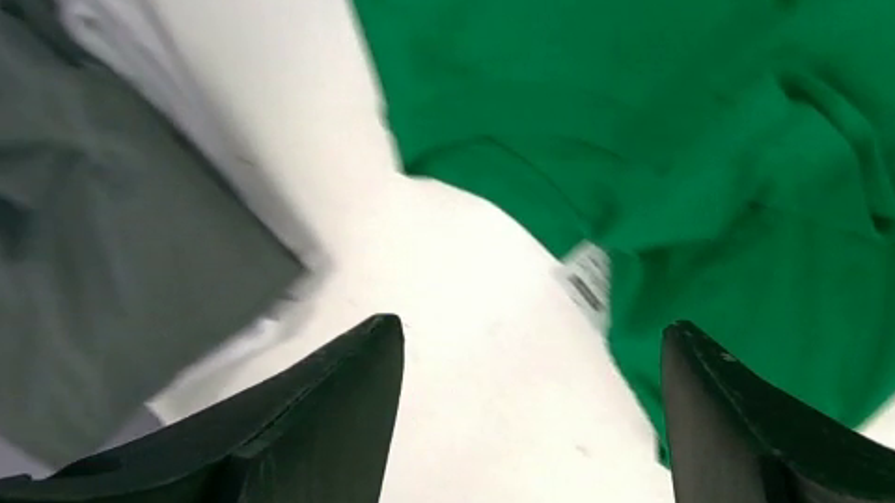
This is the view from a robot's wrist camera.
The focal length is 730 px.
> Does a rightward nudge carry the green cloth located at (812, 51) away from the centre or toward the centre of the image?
away from the centre
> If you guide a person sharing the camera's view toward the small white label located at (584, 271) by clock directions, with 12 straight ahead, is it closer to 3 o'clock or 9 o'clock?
3 o'clock
